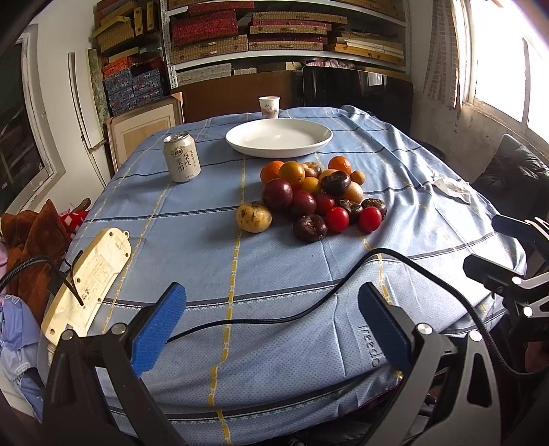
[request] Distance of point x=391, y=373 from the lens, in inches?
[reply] About 4.6in.
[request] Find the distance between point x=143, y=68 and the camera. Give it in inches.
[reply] About 42.5in.
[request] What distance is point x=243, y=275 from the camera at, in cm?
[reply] About 22.0cm.
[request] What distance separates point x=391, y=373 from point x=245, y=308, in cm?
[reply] About 14.2cm.
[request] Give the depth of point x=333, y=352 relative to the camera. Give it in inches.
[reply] About 5.4in.
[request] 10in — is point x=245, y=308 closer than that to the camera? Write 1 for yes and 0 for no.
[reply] 1
